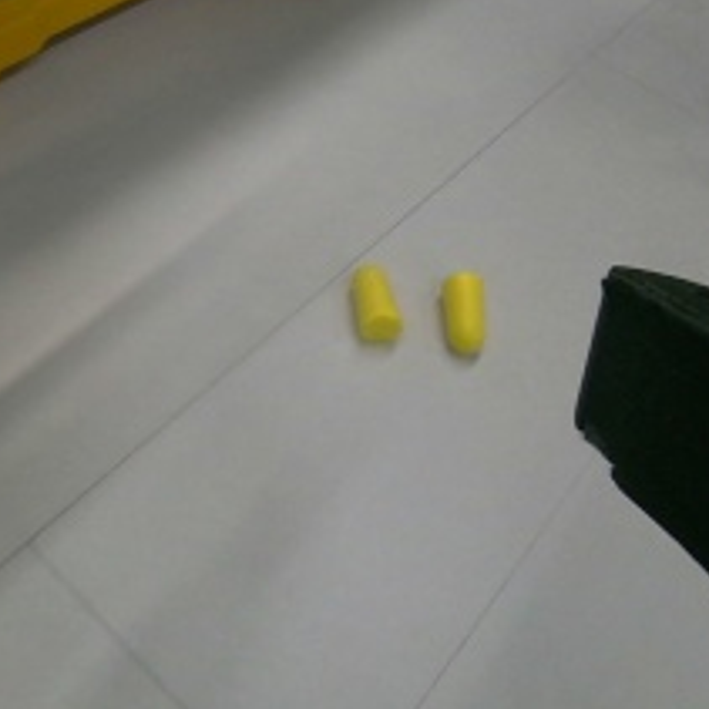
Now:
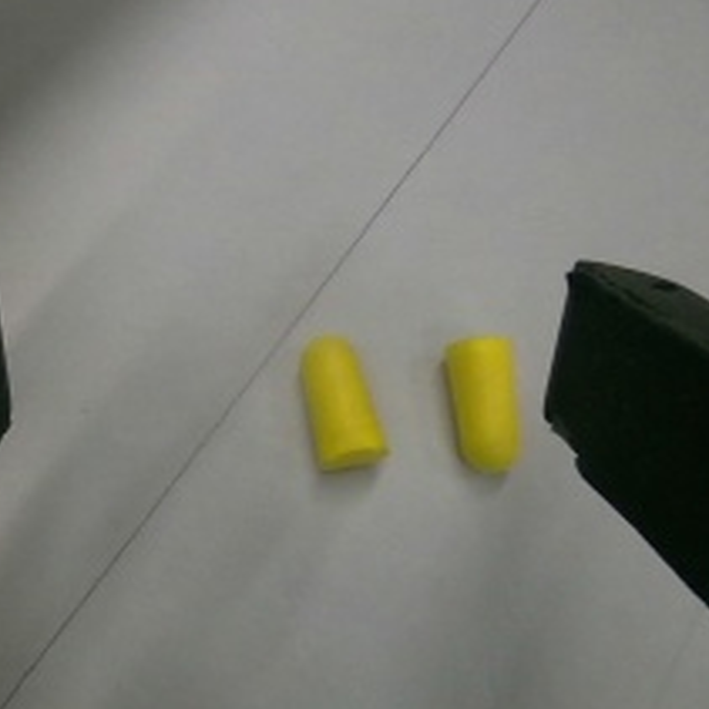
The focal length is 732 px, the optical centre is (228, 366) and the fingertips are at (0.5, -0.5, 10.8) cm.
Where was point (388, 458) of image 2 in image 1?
[401, 339]
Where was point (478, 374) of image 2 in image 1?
[460, 293]
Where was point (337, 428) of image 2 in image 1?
[371, 304]
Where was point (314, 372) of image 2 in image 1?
[359, 280]
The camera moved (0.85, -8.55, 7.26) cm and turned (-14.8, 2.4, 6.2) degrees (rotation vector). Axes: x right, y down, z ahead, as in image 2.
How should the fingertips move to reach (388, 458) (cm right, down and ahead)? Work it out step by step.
Match in image 1: (401, 339)
Lens distortion: small
Without the rotation = (401, 339) rotated by (14.8, -2.4, -6.2) degrees = (362, 127)
Shift in y = 127 - 458 = -331 px
Pixels from centre = 127 - 366 = -239 px
Depth = (focal length * move down - pixels from centre * move ahead) / shift = (732 * (-8.55) - (-239) * 7.26) / (-331) = (-6258.6 - (-1735.14)) / (-331) = -4523.46 / (-331) = 13.7 cm
Right of the camera = (x - centre x) * depth / focal length = (388 - 228) * 13.7 / 732 = 3.0 cm
Down from the camera = (y - centre y) * depth / focal length = (458 - 366) * 13.7 / 732 = 1.7 cm
Offset = (right, down, depth) - fingertips = (3.0, 1.7, 13.7) - (0.5, -0.5, 10.8) = (2.5, 2.2, 2.9) cm
Between the fingers? no
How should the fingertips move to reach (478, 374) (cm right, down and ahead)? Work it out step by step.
Match in image 1: (460, 293)
Lens distortion: small
Without the rotation = (460, 293) rotated by (14.8, -2.4, -6.2) degrees = (420, 70)
Shift in y = 70 - 374 = -304 px
Pixels from centre = 70 - 366 = -296 px
Depth = (focal length * move down - pixels from centre * move ahead) / shift = (732 * (-8.55) - (-296) * 7.26) / (-304) = (-6258.6 - (-2148.96)) / (-304) = -4109.64 / (-304) = 13.5 cm
Right of the camera = (x - centre x) * depth / focal length = (478 - 228) * 13.5 / 732 = 4.6 cm
Down from the camera = (y - centre y) * depth / focal length = (374 - 366) * 13.5 / 732 = 0.1 cm
Offset = (right, down, depth) - fingertips = (4.6, 0.1, 13.5) - (0.5, -0.5, 10.8) = (4.1, 0.6, 2.7) cm
Between the fingers? no
